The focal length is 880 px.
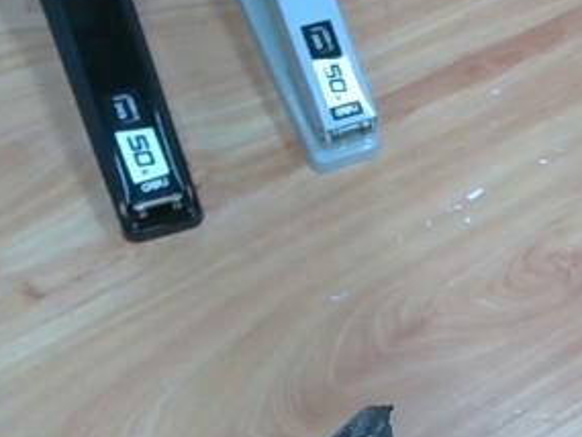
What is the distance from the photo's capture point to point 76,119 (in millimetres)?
400

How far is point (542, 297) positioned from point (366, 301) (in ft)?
0.257

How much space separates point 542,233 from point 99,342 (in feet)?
0.629

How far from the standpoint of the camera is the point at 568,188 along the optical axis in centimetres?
39.9

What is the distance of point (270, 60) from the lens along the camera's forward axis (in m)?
0.405

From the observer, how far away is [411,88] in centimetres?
41.4

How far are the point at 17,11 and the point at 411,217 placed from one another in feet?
0.609

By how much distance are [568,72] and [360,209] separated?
12.8 centimetres

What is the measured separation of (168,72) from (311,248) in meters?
0.099

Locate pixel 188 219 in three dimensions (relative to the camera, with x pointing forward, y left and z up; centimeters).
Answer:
(37.7, 3.9, -0.1)

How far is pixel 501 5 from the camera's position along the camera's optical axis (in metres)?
0.434

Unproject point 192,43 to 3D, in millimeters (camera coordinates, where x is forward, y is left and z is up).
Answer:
(416, 39, 75)

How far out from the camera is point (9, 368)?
360 millimetres

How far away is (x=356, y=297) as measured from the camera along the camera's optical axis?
37.6 cm

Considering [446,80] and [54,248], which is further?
[446,80]

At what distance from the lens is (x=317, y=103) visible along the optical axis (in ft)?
1.207

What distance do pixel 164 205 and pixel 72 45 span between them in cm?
6.6

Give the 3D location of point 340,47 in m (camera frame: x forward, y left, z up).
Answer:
(0.372, -0.022, 0.069)

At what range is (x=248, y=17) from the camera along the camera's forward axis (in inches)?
16.56
